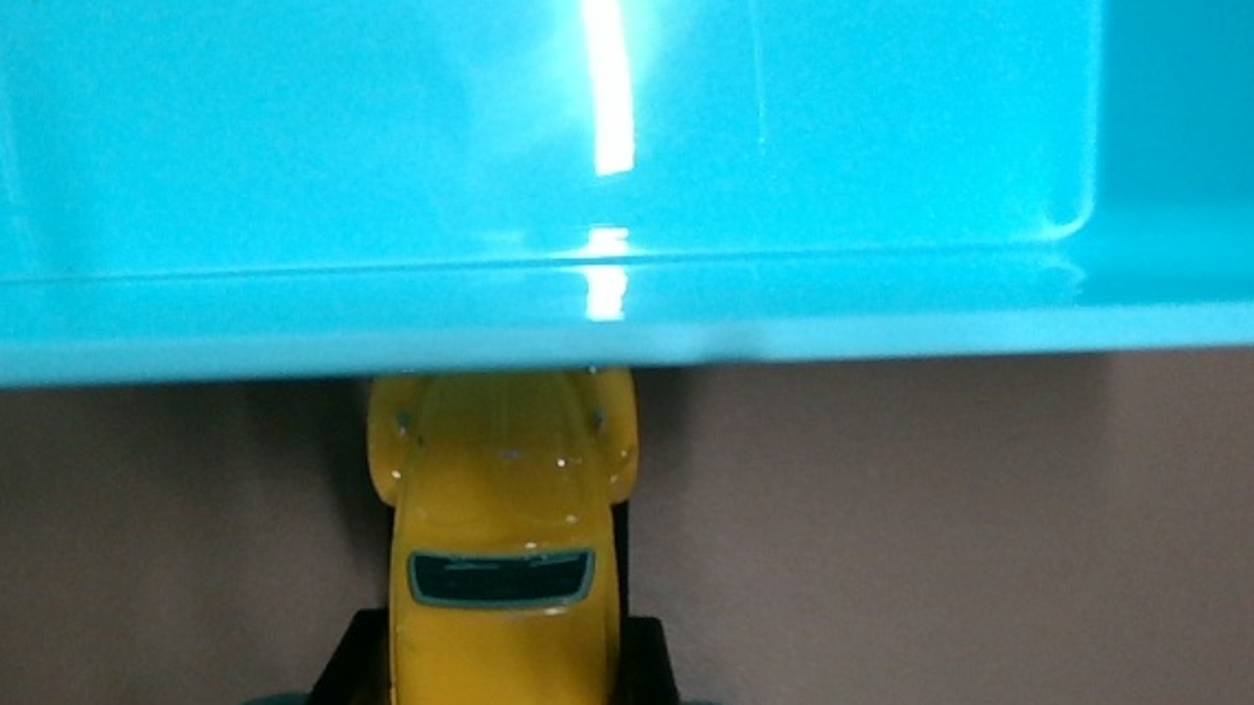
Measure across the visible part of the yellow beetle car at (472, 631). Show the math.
True span ≈ 3.8 cm
Endpoints: (390, 634), (621, 626)
Span in the image = √((621 - 390)² + (634 - 626)²) = 231 px
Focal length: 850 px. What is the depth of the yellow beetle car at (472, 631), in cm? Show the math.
Depth = focal length × true span / span in the image = 850 × 3.8 / 231 = 14.0 cm
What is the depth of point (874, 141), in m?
0.179
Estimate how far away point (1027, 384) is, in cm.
18.6
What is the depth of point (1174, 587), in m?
0.193
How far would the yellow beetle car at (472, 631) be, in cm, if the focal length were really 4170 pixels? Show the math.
Depth = focal length × true span / span in the image = 4170 × 3.8 / 231 = 68.6 cm
